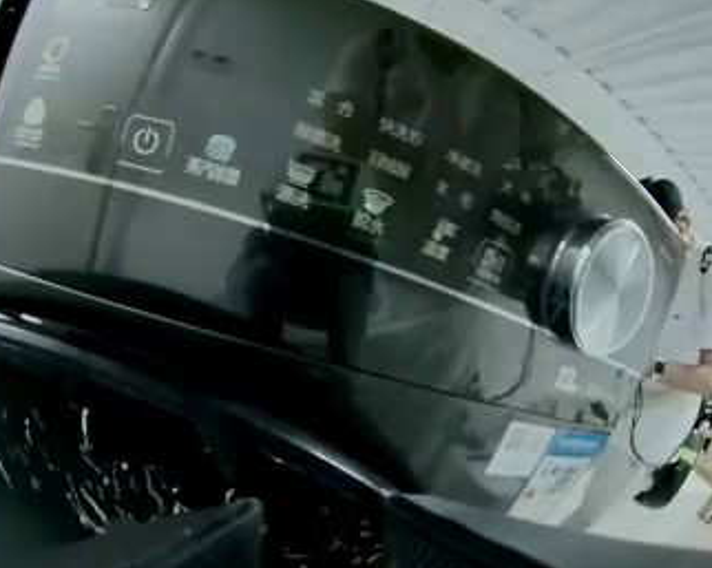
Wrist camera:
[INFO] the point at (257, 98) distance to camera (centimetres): 10.9
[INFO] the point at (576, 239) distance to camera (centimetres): 13.2
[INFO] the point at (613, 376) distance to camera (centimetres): 17.0
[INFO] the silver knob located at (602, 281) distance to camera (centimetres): 13.1
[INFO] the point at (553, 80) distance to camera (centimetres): 13.3
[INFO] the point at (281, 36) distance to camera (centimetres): 10.7
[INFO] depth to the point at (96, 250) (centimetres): 10.6
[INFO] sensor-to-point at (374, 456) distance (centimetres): 13.9
